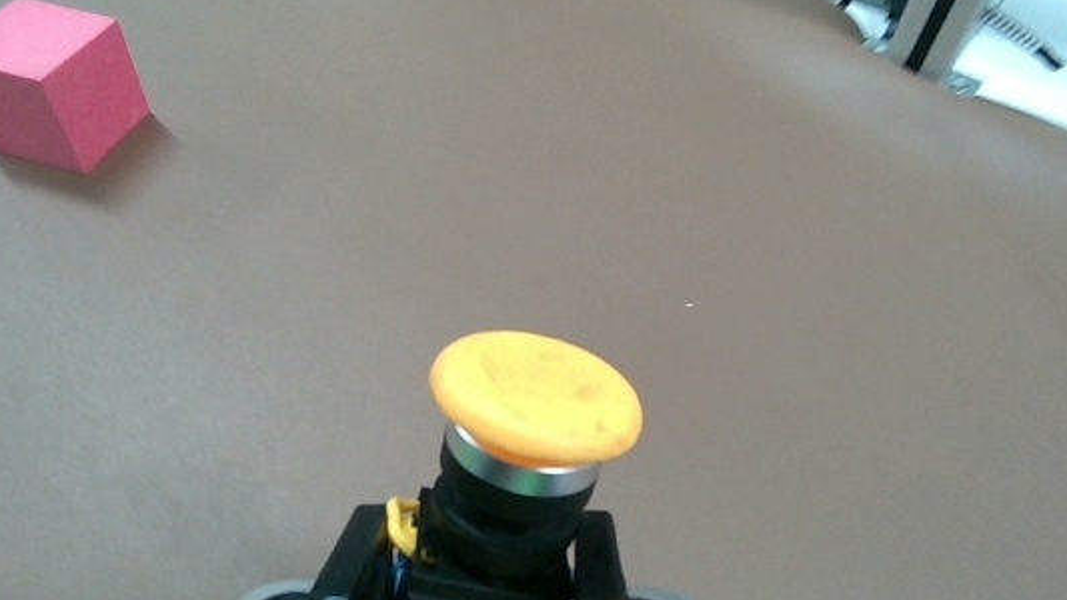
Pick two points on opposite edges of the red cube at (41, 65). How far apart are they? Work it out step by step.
True span: about 8.9 cm
Opposite edges: (6, 5), (97, 162)
Apparent span = sqrt((97 - 6)^2 + (162 - 5)^2) = 181 px
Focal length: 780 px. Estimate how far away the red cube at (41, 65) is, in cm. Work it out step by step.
Distance = focal length * true span / apparent span = 780 * 8.9 / 181 = 38.4 cm
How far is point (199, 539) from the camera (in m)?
0.286
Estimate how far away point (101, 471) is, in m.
0.301
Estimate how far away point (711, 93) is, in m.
0.488
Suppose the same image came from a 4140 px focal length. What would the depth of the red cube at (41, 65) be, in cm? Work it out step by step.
Distance = focal length * true span / apparent span = 4140 * 8.9 / 181 = 203.6 cm
